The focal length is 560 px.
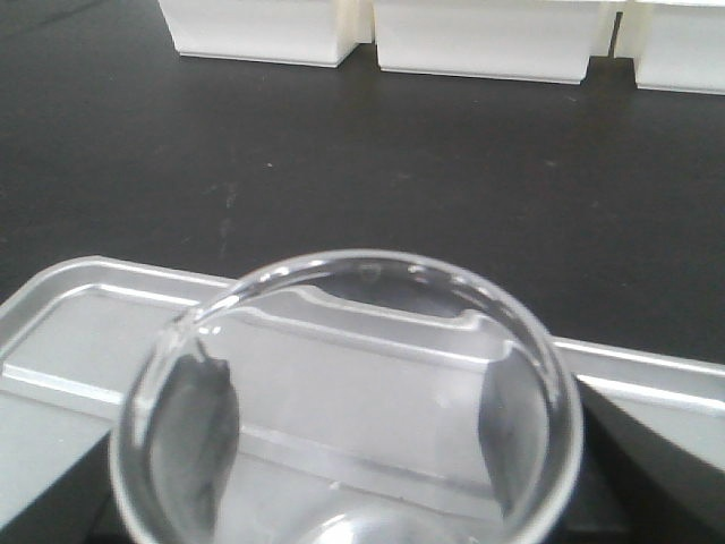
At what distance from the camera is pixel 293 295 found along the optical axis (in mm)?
113

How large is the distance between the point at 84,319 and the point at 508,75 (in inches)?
11.09

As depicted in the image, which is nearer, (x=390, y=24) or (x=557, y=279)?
(x=557, y=279)

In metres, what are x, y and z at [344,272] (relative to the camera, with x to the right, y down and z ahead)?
(-0.003, 0.003, 0.111)

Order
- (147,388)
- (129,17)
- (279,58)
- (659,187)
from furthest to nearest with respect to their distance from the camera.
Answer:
(129,17), (279,58), (659,187), (147,388)

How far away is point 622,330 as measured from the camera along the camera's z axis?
181 millimetres

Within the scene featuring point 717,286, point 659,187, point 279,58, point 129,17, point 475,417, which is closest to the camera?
point 475,417

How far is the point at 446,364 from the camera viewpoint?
190 mm

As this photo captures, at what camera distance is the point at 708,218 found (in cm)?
22.8

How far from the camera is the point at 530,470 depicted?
86 mm

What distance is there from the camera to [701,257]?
0.209 m

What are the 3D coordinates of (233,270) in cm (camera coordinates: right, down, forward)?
(-4.9, 0.6, 21.5)

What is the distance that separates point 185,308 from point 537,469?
13.7 cm

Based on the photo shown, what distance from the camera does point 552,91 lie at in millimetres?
338

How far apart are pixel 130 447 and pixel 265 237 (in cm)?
15.3

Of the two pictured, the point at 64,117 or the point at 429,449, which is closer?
the point at 429,449

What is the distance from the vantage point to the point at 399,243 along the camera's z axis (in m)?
0.225

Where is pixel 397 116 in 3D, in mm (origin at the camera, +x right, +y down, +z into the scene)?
(20, -80, 320)

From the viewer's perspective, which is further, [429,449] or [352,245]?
[352,245]

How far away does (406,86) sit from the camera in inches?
13.95

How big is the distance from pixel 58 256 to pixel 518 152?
8.42 inches

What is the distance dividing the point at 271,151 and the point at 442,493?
0.201 meters

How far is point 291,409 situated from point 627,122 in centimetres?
23.4
